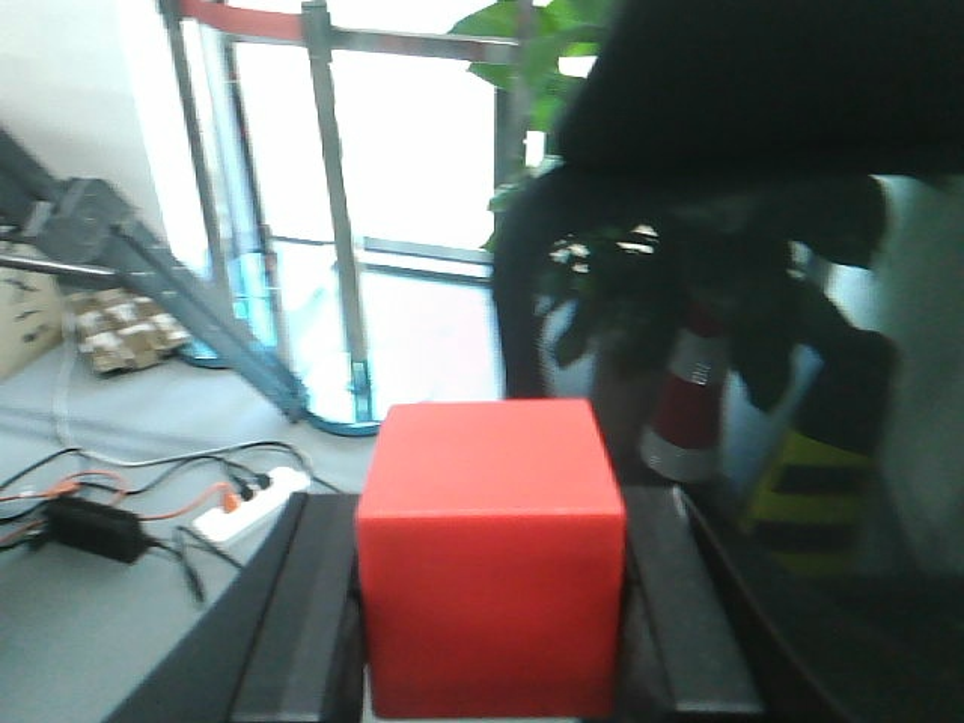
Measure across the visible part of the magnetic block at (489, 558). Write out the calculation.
True size ≈ 3.4 cm
Opposite edges: (359, 558), (625, 558)
Size in pixels = 625 − 359 = 266 px
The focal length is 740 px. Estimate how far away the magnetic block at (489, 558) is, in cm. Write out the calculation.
Depth = focal length × true size ÷ size in pixels = 740 × 3.4 ÷ 266 = 9.5 cm
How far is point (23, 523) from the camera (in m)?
1.321
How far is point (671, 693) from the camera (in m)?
0.083
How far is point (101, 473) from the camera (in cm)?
146.9
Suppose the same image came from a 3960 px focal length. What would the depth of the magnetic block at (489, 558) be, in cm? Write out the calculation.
Depth = focal length × true size ÷ size in pixels = 3960 × 3.4 ÷ 266 = 50.6 cm
